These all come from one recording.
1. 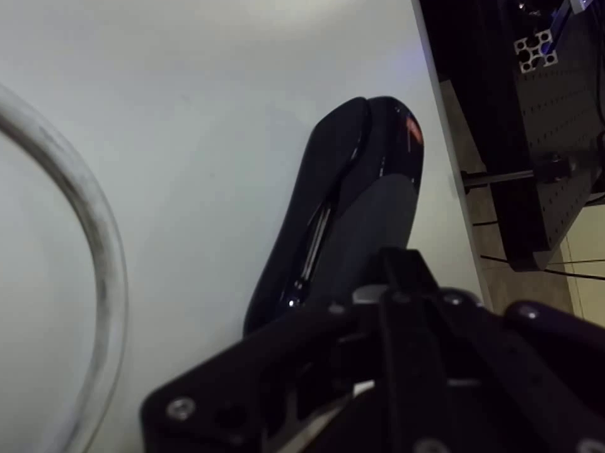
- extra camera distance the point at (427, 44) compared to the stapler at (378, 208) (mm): 165
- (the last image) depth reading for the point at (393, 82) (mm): 296
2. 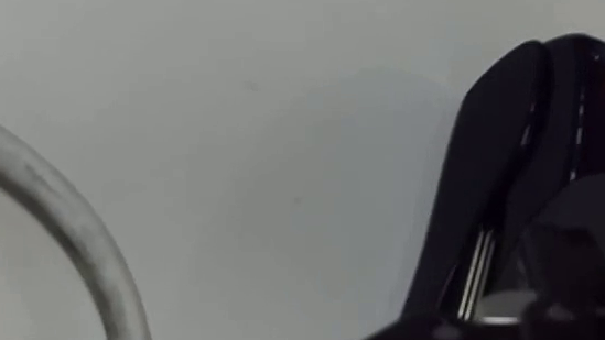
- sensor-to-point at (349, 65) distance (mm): 217
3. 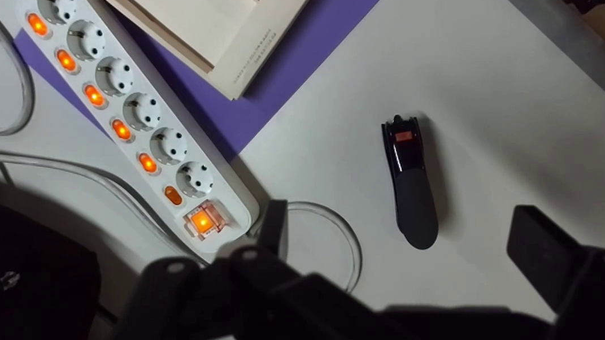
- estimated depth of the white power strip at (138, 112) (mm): 451
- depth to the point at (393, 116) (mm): 423
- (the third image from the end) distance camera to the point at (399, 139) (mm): 197
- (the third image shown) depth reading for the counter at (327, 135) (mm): 437
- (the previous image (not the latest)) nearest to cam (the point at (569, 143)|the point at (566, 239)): point at (566, 239)
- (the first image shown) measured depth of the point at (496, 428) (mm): 83
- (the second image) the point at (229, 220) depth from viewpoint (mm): 190
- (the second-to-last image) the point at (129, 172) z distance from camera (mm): 182
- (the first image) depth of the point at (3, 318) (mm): 123
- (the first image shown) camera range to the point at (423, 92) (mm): 327
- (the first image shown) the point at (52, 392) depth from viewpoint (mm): 129
